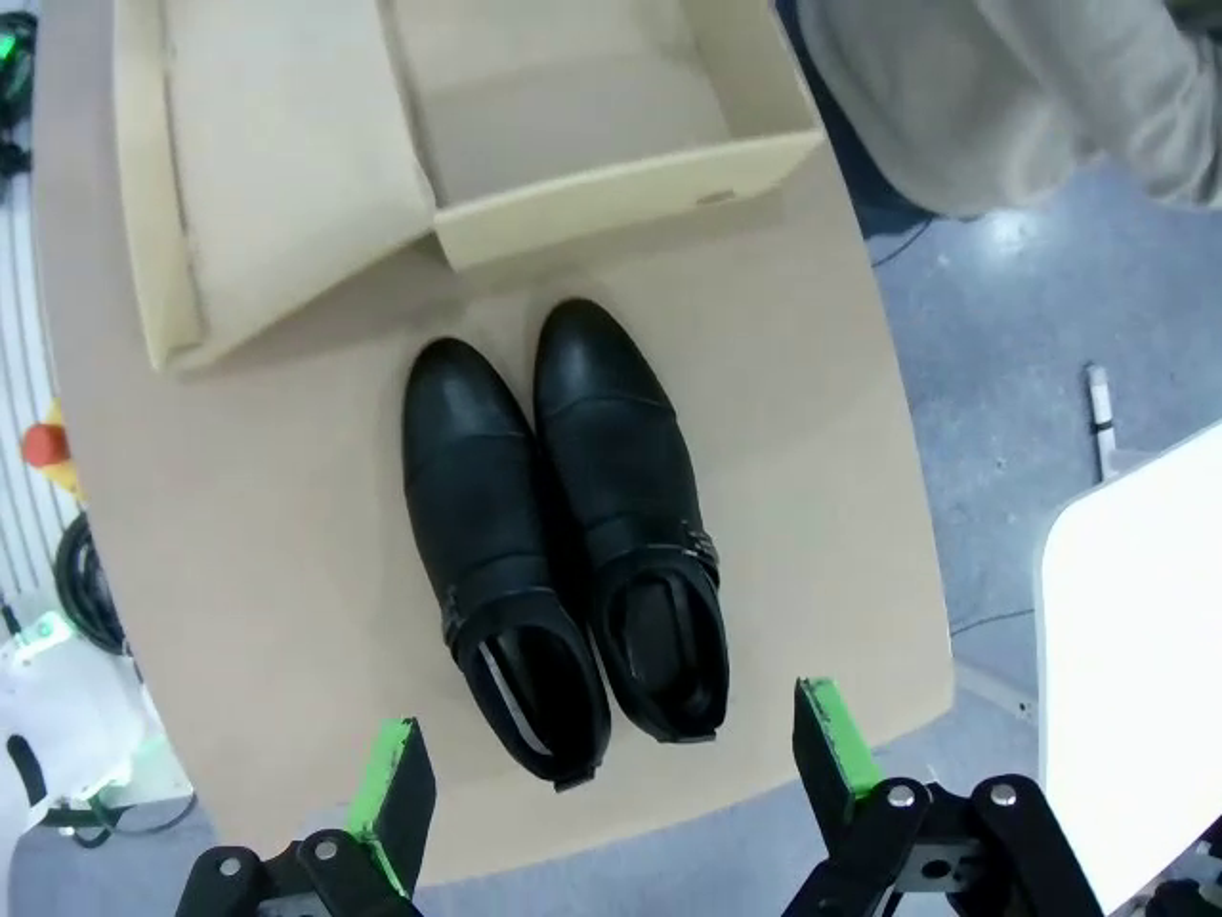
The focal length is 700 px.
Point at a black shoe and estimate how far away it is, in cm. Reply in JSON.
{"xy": [604, 415], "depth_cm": 38.0}
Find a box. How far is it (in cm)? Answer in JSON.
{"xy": [464, 123], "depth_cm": 40.8}
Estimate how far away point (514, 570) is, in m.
0.361
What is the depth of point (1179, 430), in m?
1.240
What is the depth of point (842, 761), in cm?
10.1
